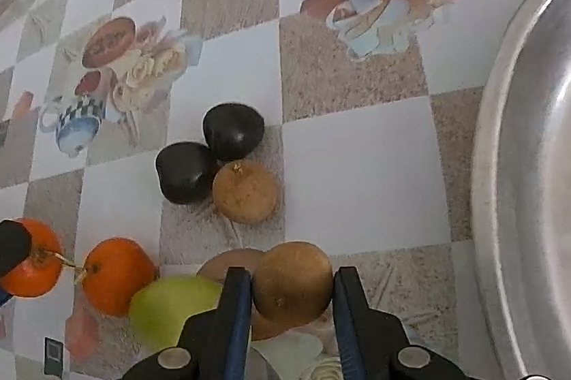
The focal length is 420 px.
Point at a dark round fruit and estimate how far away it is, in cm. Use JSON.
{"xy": [234, 130], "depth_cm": 17.4}
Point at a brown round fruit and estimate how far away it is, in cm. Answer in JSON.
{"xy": [294, 280], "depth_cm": 11.7}
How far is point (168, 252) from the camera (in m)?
0.192
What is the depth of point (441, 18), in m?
0.171
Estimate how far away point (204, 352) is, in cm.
8.3
